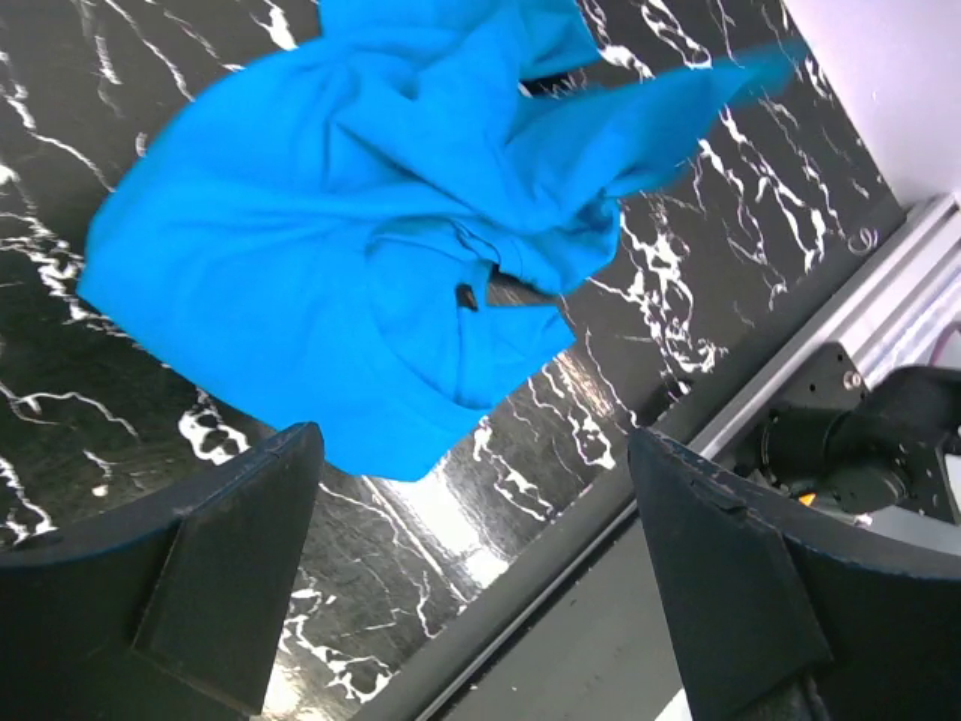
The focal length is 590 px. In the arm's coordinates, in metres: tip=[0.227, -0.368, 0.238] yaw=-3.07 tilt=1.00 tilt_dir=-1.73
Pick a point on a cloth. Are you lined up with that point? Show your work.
Cloth: at (289, 247)
Where the gripper would land if lowered vertically: (361, 428)
Gap right in the image ≈ -0.044 m
Gap up in the image ≈ 0.099 m
Image right, in the arm's axes = (cos(yaw), sin(yaw)) = (cos(-3.07), sin(-3.07)) = (-0.997, -0.072)
Image up, in the arm's axes = (-sin(yaw), cos(yaw)) = (0.072, -0.997)
Move = gap right * image right + gap up * image up = -0.044 * (-0.997, -0.072) + 0.099 * (0.072, -0.997) = (0.051, -0.096) m
Target = tip + move = (0.227, -0.368) + (0.051, -0.096) = (0.278, -0.464) m
Distance to move = sqrt(0.051^2 + (-0.096)^2) = 0.109 m
Lined up (within 0.02 m)? 0.109 >= 0.02, so no
